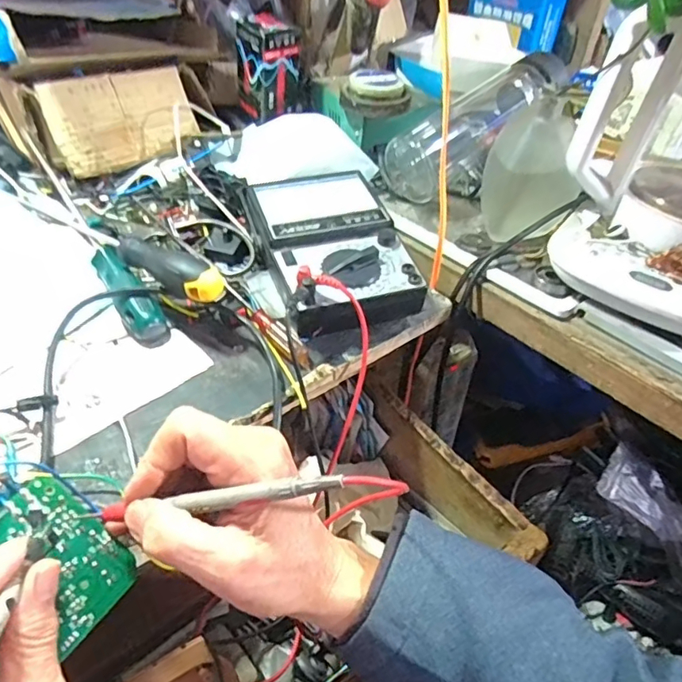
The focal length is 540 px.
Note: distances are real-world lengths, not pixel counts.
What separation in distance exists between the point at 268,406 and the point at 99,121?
34.8 cm

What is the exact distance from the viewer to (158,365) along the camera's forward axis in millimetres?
397

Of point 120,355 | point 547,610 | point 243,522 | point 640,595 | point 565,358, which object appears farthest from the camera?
point 640,595

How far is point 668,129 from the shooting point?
0.525 metres

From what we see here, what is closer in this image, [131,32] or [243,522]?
[243,522]

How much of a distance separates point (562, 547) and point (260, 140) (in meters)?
0.586

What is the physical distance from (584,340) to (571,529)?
327 millimetres

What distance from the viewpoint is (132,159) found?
0.540m

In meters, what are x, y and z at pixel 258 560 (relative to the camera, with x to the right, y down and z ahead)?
(-0.039, 0.103, 0.255)

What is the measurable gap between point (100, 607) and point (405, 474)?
29.4 centimetres

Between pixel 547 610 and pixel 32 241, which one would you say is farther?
pixel 32 241

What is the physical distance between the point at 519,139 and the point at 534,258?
10.4 centimetres

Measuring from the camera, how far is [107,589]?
28.3cm

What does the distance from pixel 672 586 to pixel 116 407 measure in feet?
2.072

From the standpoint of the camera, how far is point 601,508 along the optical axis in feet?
2.157

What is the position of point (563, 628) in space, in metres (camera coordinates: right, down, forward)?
(0.125, 0.162, 0.307)

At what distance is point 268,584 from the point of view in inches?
10.24

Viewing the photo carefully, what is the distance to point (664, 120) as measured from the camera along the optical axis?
52.7 cm

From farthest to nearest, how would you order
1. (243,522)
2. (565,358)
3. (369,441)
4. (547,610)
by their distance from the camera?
(369,441), (565,358), (547,610), (243,522)

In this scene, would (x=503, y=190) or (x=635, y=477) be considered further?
(x=635, y=477)

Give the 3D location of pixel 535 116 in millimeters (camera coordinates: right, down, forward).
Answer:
(167, -192, 466)

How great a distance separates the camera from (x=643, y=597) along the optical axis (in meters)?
0.623

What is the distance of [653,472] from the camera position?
68.3 cm
